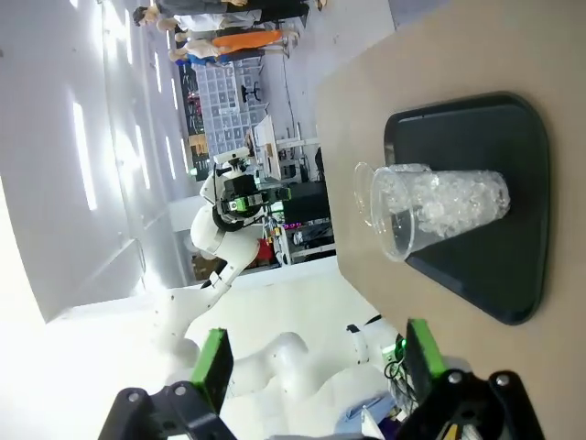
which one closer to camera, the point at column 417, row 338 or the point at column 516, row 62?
the point at column 417, row 338
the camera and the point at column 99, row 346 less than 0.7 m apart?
no
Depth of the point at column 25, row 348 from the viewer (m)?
1.21 m
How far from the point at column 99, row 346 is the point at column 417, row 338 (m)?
1.49 m
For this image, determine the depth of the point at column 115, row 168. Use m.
3.42 m
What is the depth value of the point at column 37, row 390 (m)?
1.19 m
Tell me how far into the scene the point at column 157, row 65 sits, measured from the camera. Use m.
5.06 m
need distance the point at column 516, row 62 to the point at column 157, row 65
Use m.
6.06 m
